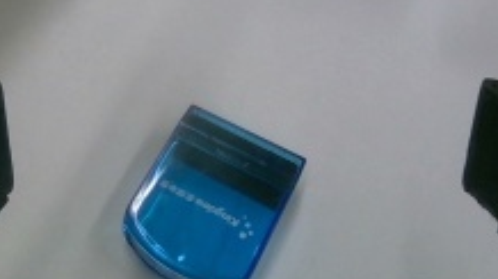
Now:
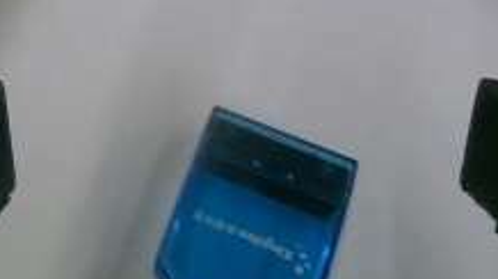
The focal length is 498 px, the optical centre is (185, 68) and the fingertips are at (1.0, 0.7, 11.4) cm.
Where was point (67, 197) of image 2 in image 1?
[61, 169]
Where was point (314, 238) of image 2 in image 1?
[259, 213]
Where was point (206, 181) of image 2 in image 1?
[175, 160]
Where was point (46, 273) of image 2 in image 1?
[35, 224]
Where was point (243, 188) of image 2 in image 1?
[205, 169]
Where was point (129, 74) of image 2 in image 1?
[127, 80]
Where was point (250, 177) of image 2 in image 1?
[212, 161]
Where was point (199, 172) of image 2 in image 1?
[171, 152]
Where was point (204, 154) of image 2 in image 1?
[176, 139]
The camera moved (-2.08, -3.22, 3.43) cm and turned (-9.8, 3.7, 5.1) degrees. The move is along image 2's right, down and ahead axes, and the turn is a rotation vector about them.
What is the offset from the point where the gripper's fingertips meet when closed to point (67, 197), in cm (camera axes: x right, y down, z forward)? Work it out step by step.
Match in image 1: (61, 169)
Lens distortion: small
With the camera's turn undone = (61, 169) rotated by (9.8, -3.7, -5.1) degrees = (35, 95)
Disparity in y = 95 - 197 = -102 px
Pixels from centre = 95 - 68 = 27 px
Depth = (focal length * move down - pixels from centre * move ahead) / disparity = (498 * (-3.22) - 27 * 3.43) / (-102) = (-1603.56 - 92.61) / (-102) = -1696.17 / (-102) = 16.6 cm
Right of the camera = (x - centre x) * depth / focal length = (67 - 185) * 16.6 / 498 = -3.9 cm
Down from the camera = (y - centre y) * depth / focal length = (197 - 68) * 16.6 / 498 = 4.3 cm
From the fingertips = (right, down, depth) - fingertips = (-3.9, 4.3, 16.6) - (1.0, 0.7, 11.4) = (-4.9, 3.6, 5.2) cm
If I closed now, would that point be between the fingertips? no
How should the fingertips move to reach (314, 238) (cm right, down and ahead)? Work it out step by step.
Match in image 1: (259, 213)
Lens distortion: small
With the camera's turn undone = (259, 213) rotated by (9.8, -3.7, -5.1) degrees = (233, 118)
Disparity in y = 118 - 238 = -120 px
Pixels from centre = 118 - 68 = 50 px
Depth = (focal length * move down - pixels from centre * move ahead) / disparity = (498 * (-3.22) - 50 * 3.43) / (-120) = (-1603.56 - 171.5) / (-120) = -1775.06 / (-120) = 14.8 cm
Right of the camera = (x - centre x) * depth / focal length = (314 - 185) * 14.8 / 498 = 3.8 cm
Down from the camera = (y - centre y) * depth / focal length = (238 - 68) * 14.8 / 498 = 5.1 cm
From the fingertips = (right, down, depth) - fingertips = (3.8, 5.1, 14.8) - (1.0, 0.7, 11.4) = (2.8, 4.4, 3.4) cm
If I closed now, would that point be between the fingertips? no
